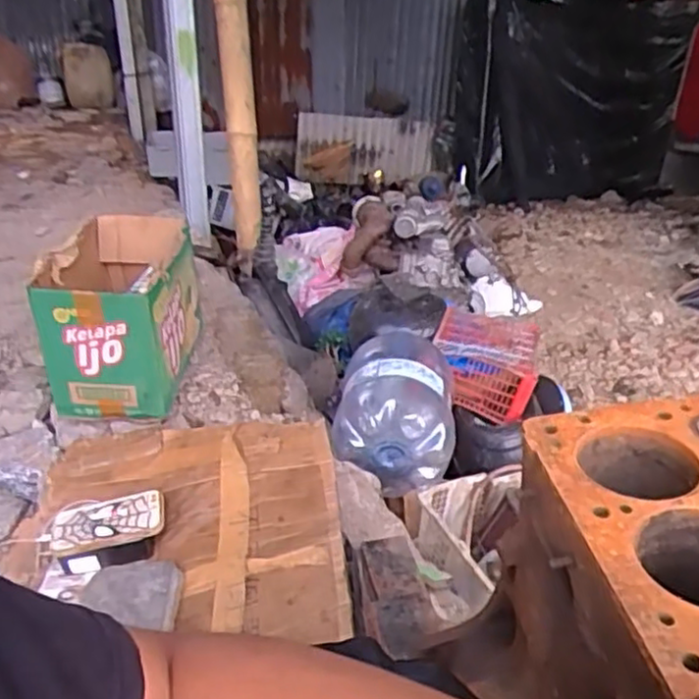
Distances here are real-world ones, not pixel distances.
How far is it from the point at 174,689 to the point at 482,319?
1.651 meters

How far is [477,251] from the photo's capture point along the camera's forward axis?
226.5 centimetres

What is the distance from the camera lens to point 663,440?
48.9 cm

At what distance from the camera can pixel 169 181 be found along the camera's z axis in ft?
7.486

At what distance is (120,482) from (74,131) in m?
1.983

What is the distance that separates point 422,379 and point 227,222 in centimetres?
139.4

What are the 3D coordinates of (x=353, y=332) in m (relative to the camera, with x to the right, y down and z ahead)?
(0.012, -0.045, 1.816)

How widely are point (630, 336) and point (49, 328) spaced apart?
90.59 inches

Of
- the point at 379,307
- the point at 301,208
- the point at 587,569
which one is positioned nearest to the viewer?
the point at 587,569

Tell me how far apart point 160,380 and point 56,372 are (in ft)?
0.552

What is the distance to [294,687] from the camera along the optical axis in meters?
0.338

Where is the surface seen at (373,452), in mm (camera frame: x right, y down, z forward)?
(44, 189, 1268)

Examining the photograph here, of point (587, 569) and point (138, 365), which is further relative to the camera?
point (138, 365)

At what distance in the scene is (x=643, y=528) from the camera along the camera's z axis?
0.418m

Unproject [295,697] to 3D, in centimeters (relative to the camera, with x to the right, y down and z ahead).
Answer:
(-2.6, 16.8, 33.3)

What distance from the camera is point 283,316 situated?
75.94 inches

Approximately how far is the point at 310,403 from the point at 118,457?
46.8cm

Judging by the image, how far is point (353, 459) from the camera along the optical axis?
1.285 m

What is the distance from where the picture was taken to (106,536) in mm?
933

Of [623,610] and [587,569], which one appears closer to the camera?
[623,610]

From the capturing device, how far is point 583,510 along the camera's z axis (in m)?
0.428

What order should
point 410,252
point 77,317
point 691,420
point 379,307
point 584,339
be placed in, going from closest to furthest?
point 691,420 → point 77,317 → point 379,307 → point 410,252 → point 584,339
